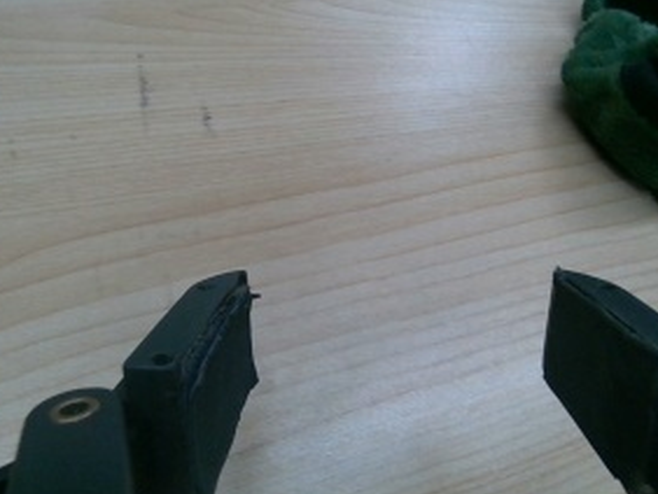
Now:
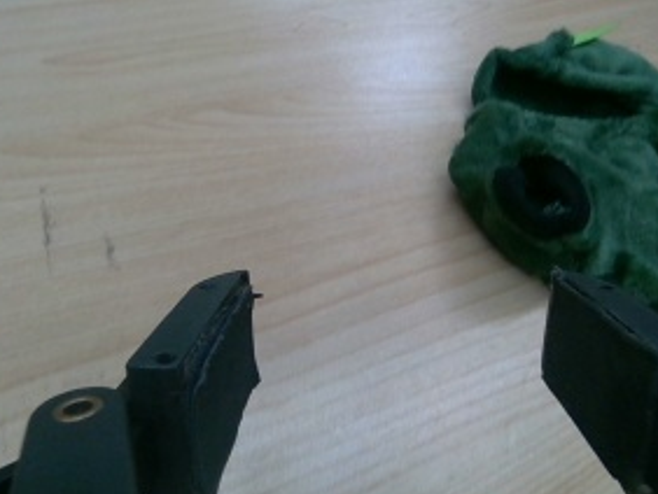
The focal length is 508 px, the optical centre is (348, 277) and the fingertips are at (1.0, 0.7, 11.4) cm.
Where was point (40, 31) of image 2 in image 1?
out of view
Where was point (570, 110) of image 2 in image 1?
out of view
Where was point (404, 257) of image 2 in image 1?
[508, 157]
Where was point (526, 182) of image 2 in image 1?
out of view
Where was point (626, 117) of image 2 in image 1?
out of view
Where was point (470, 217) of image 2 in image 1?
[578, 128]
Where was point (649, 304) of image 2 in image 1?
out of view
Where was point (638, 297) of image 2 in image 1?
out of view
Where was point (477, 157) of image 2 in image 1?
[594, 60]
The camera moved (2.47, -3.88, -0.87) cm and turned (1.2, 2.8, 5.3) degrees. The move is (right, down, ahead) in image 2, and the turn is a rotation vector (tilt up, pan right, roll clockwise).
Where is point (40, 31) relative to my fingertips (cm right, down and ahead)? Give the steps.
In image 1: out of view, so can't triangulate
Depth ≈ 25.3 cm
Right of the camera ≈ -15.5 cm
Down from the camera ≈ -12.4 cm
From the fingertips = (right, down, depth) − fingertips = (-15.5, -12.4, 25.3) − (1.0, 0.7, 11.4) = (-16.5, -13.1, 13.9) cm
If I closed now, would that point be between the fingertips? no
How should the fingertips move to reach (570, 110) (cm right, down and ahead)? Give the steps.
In image 1: out of view, so can't triangulate
Depth ≈ 25.3 cm
Right of the camera ≈ 11.2 cm
Down from the camera ≈ -8.4 cm
From the fingertips = (right, down, depth) − fingertips = (11.2, -8.4, 25.3) − (1.0, 0.7, 11.4) = (10.2, -9.1, 13.9) cm
If I closed now, would that point be between the fingertips? no
